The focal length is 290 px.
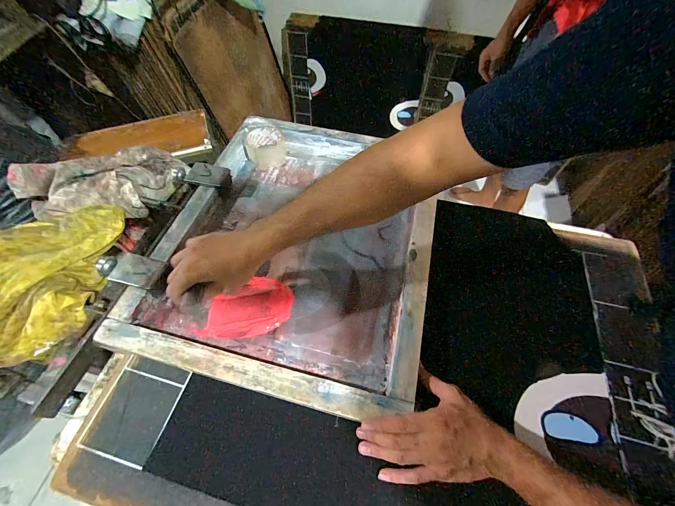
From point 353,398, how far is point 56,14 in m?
1.341

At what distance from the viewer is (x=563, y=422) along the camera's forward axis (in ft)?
1.317

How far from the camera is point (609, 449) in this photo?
389 mm

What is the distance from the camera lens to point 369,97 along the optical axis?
72.10 inches

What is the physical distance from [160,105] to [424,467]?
155.6 centimetres

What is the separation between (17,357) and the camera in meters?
0.439

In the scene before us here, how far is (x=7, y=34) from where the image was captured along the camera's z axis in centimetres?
88.2

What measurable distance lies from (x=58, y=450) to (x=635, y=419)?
78.2 cm

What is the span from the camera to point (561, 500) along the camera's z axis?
0.290m

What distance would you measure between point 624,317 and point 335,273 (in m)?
0.468

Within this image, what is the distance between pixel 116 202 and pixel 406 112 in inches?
55.46

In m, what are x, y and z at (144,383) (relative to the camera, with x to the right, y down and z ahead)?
(-0.284, 0.191, 0.427)

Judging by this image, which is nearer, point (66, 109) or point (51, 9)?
point (51, 9)

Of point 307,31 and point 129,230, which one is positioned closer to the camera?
point 129,230

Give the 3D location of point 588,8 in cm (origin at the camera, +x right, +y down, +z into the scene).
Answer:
(56.8, -55.3, 65.9)

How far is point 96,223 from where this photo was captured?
542mm

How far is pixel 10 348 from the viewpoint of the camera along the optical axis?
439 millimetres

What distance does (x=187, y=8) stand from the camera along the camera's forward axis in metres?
1.043

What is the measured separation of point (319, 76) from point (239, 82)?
415mm

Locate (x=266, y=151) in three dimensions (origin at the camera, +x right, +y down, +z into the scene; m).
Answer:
(-0.160, -0.229, 0.655)

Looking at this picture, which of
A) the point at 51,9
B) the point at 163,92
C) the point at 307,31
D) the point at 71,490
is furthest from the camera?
the point at 307,31

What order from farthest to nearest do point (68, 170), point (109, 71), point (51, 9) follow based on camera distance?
point (109, 71)
point (51, 9)
point (68, 170)
